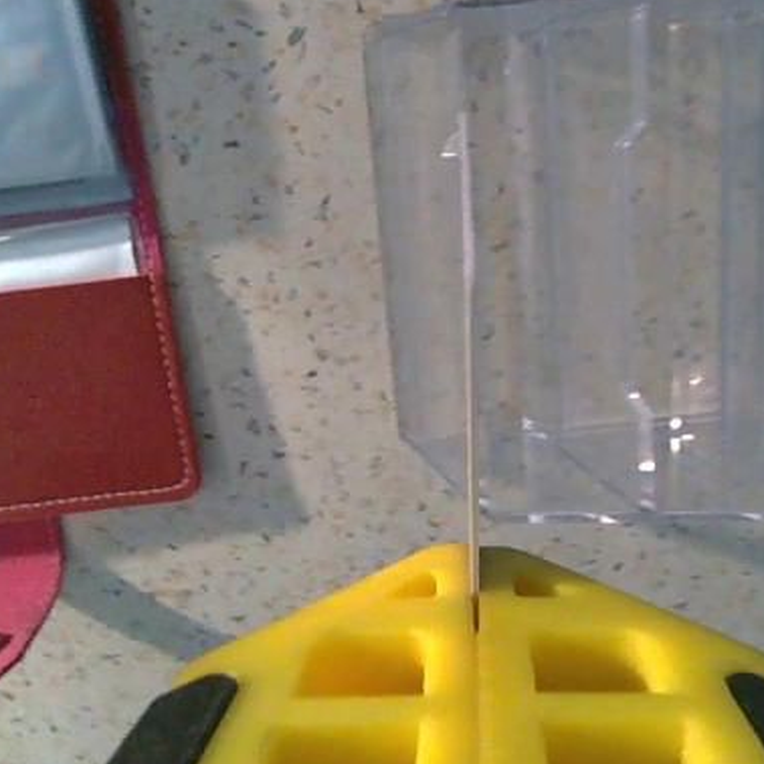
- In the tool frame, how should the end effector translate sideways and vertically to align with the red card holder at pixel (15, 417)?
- The sideways and vertical offset from the gripper's axis to the red card holder at pixel (15, 417) is 4.4 inches left and 1.6 inches down.
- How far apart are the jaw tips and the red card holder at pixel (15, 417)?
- The red card holder at pixel (15, 417) is 5.9 inches away.
